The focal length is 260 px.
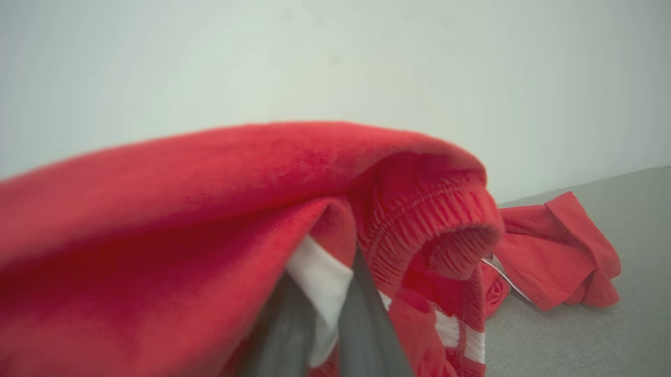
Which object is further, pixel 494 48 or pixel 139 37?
pixel 494 48

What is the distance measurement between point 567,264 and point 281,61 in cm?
57.8

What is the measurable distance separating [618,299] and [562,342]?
94 millimetres

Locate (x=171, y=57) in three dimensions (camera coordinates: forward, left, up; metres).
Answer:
(0.483, 0.320, 0.292)

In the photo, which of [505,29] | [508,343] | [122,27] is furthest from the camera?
[505,29]

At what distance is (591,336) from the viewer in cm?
24.9

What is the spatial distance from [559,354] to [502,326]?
55mm

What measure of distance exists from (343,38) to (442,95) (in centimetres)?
26.0

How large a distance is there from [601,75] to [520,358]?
2.688 feet

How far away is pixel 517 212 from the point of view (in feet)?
1.15

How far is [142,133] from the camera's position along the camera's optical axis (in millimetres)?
517

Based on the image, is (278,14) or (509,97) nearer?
(278,14)

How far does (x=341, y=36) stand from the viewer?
0.52 metres

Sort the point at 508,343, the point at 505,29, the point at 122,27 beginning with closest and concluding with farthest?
the point at 508,343 < the point at 122,27 < the point at 505,29

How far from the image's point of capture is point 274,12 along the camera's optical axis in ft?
1.60

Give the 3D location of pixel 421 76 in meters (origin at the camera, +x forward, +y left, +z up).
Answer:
(0.576, -0.194, 0.297)

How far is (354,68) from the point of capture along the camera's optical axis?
1.796 ft

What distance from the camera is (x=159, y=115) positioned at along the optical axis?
512 mm

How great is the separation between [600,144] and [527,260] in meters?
0.70

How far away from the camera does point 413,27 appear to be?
21.29 inches

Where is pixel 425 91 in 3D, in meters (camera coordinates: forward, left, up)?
(0.587, -0.206, 0.269)

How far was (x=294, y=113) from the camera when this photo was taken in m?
0.56

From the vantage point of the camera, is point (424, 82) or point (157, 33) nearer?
point (157, 33)
